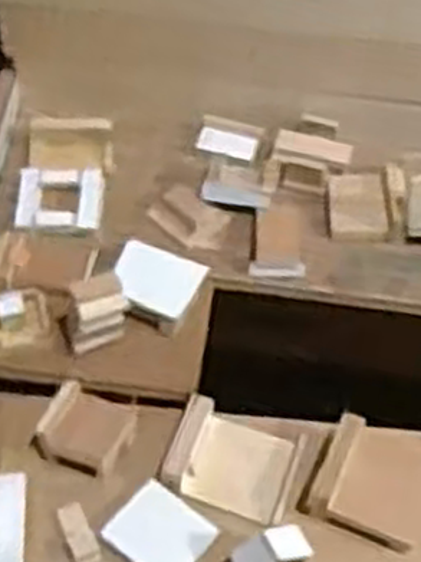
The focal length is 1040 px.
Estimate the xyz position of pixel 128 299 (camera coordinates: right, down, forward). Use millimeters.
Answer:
(-69, 16, 886)

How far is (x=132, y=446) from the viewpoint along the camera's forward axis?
2.877ft

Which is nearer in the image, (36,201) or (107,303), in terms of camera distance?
(107,303)

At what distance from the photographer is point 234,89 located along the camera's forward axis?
1.080 m

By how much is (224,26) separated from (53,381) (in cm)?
39.9

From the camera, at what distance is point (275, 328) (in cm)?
97.2

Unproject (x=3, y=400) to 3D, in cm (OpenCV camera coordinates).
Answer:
(-17.4, 10.0, 87.9)

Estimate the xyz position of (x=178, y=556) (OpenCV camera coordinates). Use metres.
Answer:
(-0.025, 0.217, 0.821)

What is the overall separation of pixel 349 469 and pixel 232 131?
1.262ft

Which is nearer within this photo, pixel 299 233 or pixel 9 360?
pixel 9 360

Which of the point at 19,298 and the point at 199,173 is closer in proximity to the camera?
the point at 19,298

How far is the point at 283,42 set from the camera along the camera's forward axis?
1066 millimetres

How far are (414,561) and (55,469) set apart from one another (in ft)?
0.995

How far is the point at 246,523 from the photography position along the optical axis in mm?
858

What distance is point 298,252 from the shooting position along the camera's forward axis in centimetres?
98.6

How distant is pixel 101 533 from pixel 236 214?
1.092ft

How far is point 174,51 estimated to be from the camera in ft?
3.442

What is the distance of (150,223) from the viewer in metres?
1.008

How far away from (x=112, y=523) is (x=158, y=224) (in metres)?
0.300

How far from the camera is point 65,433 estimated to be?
87.1cm

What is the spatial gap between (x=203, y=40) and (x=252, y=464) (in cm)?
43.5
